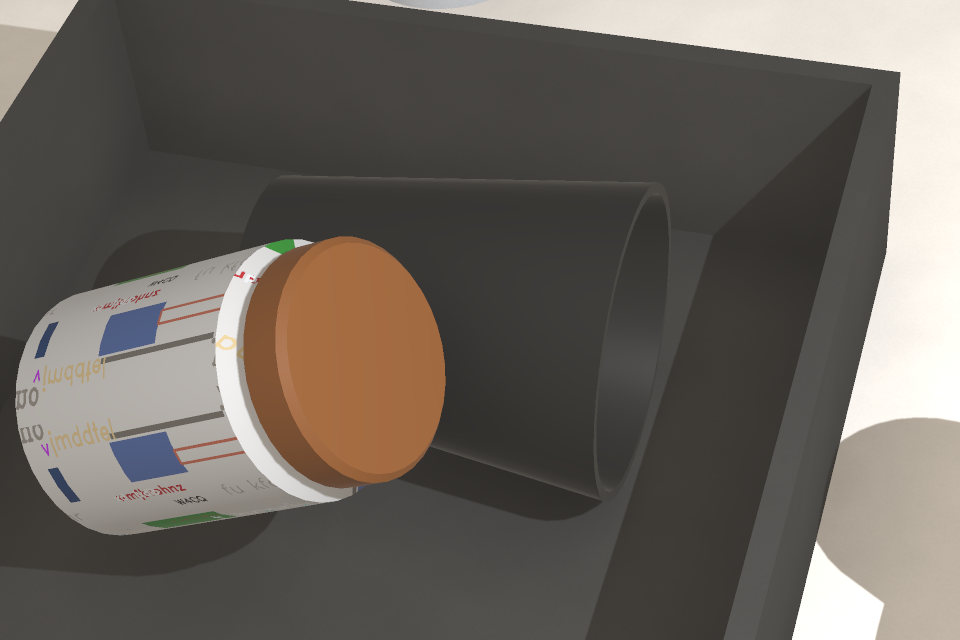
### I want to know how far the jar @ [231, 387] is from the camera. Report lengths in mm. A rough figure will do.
568 millimeters

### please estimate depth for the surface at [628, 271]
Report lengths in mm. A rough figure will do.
691 millimeters

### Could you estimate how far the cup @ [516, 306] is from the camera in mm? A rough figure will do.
619 millimeters

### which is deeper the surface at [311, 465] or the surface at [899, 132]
The surface at [899, 132]

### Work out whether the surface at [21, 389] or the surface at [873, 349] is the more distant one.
The surface at [873, 349]

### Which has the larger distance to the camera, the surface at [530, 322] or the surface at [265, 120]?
The surface at [265, 120]

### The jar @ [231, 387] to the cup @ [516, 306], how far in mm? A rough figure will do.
90 millimeters

